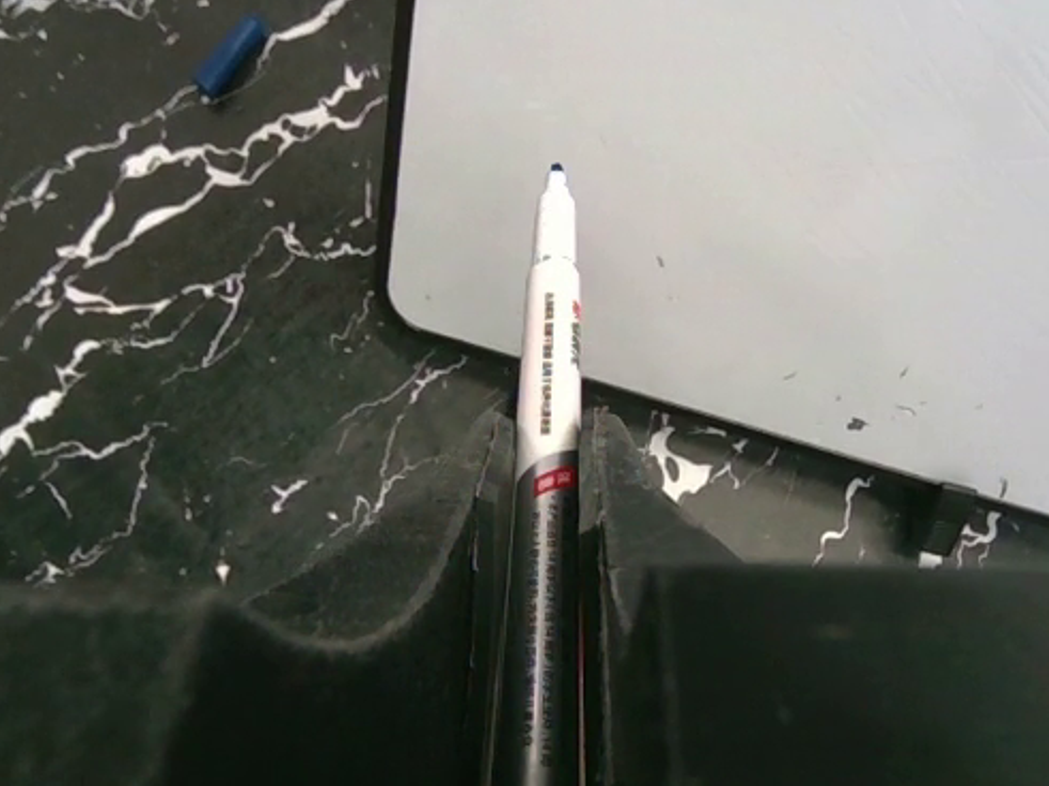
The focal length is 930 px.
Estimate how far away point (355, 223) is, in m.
0.389
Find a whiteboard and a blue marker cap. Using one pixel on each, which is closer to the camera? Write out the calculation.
Whiteboard: at (998, 107), depth ≈ 25.1 cm
Blue marker cap: at (244, 39), depth ≈ 40.9 cm
Compare the depths: 25.1 < 40.9
Closer to the camera: whiteboard
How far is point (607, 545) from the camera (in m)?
0.090
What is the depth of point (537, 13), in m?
0.264
